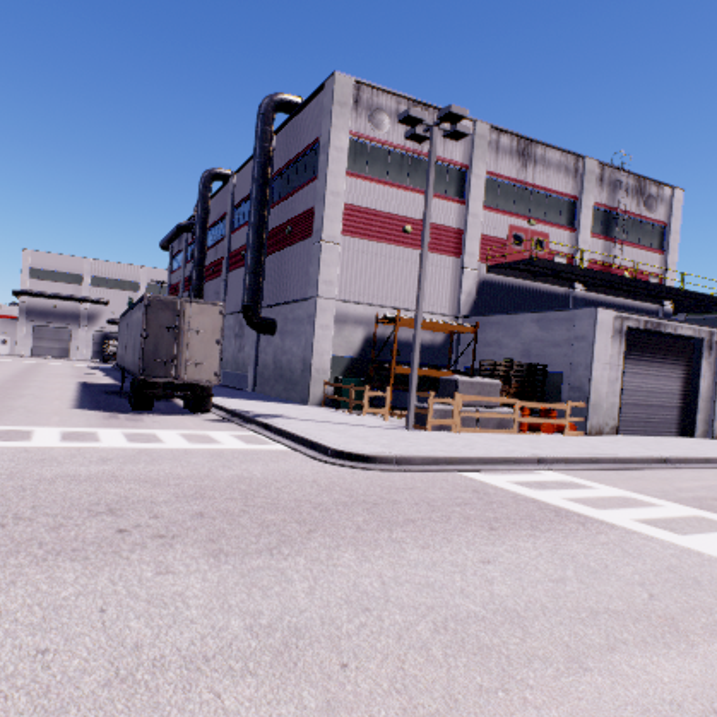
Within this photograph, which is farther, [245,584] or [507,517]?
[507,517]

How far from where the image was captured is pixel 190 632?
402cm

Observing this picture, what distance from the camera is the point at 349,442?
44.6 feet

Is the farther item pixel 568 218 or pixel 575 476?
pixel 568 218

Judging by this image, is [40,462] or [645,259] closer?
[40,462]

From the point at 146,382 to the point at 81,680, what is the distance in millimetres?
16110

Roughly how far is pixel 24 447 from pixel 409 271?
2002 centimetres

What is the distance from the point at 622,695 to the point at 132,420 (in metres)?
15.0

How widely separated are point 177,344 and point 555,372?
49.7 ft

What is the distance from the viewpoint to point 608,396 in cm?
2228

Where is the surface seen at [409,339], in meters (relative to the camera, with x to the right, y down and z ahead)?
(2.42, -0.92, 27.31)

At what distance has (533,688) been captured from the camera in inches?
150

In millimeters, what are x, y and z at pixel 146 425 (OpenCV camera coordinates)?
(-6132, 1911, 15250)

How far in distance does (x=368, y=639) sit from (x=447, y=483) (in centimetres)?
683

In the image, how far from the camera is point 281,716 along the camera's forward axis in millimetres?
3177

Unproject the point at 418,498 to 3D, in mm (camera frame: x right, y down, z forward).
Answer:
(977, 2370, 9278)

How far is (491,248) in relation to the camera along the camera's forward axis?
29180 mm

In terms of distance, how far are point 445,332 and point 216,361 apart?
13.3 m

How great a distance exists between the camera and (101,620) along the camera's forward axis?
4.04 meters

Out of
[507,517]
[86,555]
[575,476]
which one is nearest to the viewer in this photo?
[86,555]

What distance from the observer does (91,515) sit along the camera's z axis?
6554 millimetres

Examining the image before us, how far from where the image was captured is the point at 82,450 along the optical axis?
34.9 ft

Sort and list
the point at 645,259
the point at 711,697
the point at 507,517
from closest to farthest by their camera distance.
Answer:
the point at 711,697, the point at 507,517, the point at 645,259
